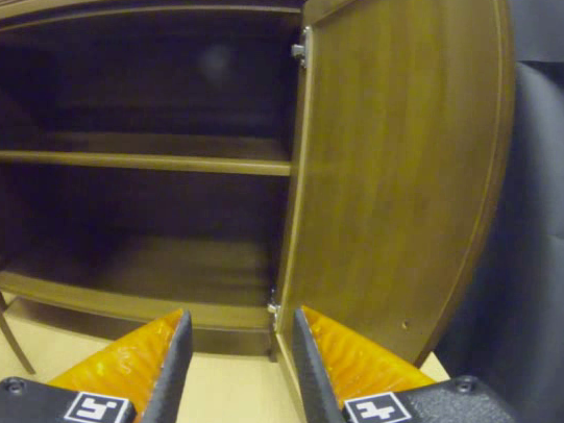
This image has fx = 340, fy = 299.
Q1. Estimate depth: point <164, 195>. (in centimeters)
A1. About 72.7 cm

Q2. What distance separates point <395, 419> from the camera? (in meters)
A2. About 0.066 m

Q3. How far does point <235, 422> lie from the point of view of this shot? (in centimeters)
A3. About 42.2 cm

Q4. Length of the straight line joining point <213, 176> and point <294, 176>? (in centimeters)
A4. About 36.2 cm

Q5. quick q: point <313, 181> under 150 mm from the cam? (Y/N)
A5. N

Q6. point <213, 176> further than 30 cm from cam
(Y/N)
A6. Y

